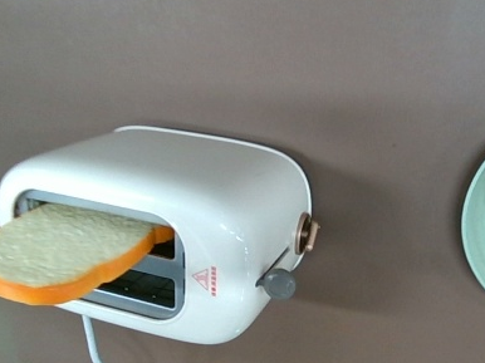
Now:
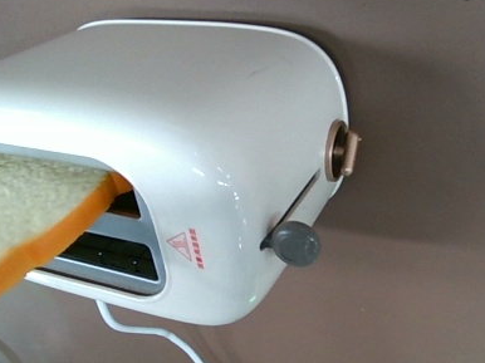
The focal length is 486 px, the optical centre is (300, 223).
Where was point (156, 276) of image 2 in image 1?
[173, 305]
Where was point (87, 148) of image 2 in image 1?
[151, 208]
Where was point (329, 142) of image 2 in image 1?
[299, 227]
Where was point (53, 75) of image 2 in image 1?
[120, 160]
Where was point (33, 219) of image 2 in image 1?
[104, 250]
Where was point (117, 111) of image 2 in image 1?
[174, 187]
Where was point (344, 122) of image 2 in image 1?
[309, 215]
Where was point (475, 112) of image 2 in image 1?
[396, 216]
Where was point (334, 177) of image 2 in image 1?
[299, 251]
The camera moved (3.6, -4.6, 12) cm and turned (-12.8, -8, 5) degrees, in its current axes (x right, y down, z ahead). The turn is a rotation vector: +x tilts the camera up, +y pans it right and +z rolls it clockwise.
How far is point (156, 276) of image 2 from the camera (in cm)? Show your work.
In image 1: (173, 305)
Lens distortion: small
Without the rotation = (173, 305) rotated by (12.8, 8, -5) degrees = (247, 202)
Parallax in x = 247 - 156 = 91 px
Pixels from centre = 247 - 300 = -53 px
Depth = (focal length * move right - pixels from centre * move ahead) / parallax = (486 * 3.6 - (-53) * 12) / 91 = (1749.6 - (-636)) / 91 = 2385.6 / 91 = 26.2 cm
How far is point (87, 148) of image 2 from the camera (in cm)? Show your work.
In image 1: (151, 208)
Lens distortion: small
Without the rotation = (151, 208) rotated by (12.8, 8, -5) degrees = (214, 109)
Parallax in x = 214 - 87 = 127 px
Pixels from centre = 214 - 300 = -86 px
Depth = (focal length * move right - pixels from centre * move ahead) / parallax = (486 * 3.6 - (-86) * 12) / 127 = (1749.6 - (-1032)) / 127 = 2781.6 / 127 = 21.9 cm
